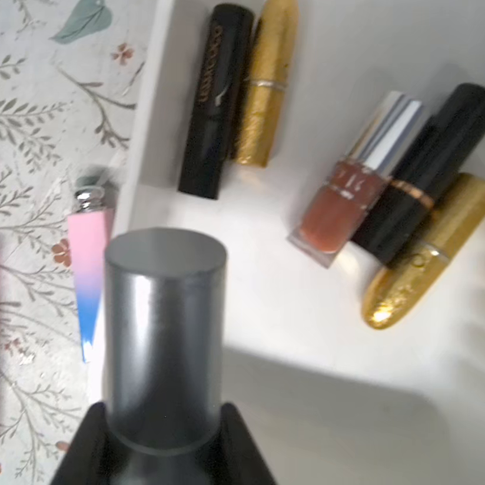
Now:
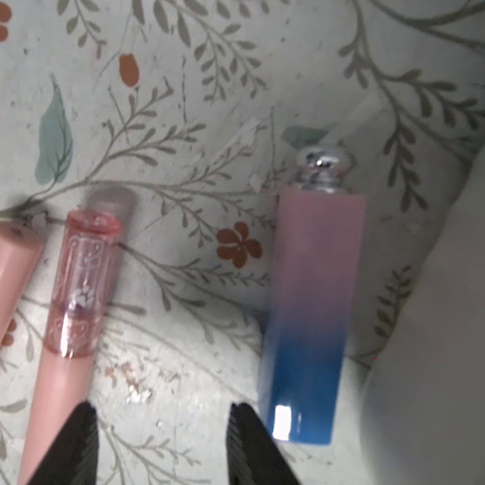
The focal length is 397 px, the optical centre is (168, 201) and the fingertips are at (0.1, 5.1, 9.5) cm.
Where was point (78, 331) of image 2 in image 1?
out of view
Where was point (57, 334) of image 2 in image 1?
out of view
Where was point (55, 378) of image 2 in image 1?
out of view
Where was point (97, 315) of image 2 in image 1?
out of view
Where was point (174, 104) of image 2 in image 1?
[14, 178]
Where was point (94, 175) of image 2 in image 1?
out of view
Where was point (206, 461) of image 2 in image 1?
[74, 395]
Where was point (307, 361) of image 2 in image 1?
[86, 311]
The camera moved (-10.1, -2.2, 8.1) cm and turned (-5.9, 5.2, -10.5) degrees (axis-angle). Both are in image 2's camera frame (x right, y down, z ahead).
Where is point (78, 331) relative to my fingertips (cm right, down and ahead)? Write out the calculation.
Match in image 1: out of view, so can't triangulate
Depth by eye ≈ 12.1 cm
Right of the camera ≈ -2.7 cm
Down from the camera ≈ 3.7 cm
From the fingertips = (right, down, depth) - fingertips = (-2.7, 3.7, 12.1) - (0.1, 5.1, 9.5) = (-2.8, -1.4, 2.6) cm
Would closing now pinch that exact spot? no
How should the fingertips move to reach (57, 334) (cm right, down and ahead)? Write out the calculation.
Match in image 1: out of view, so can't triangulate
Depth by eye ≈ 12.1 cm
Right of the camera ≈ -3.4 cm
Down from the camera ≈ 3.8 cm
From the fingertips = (right, down, depth) - fingertips = (-3.4, 3.8, 12.1) - (0.1, 5.1, 9.5) = (-3.5, -1.3, 2.6) cm
Would closing now pinch that exact spot? no
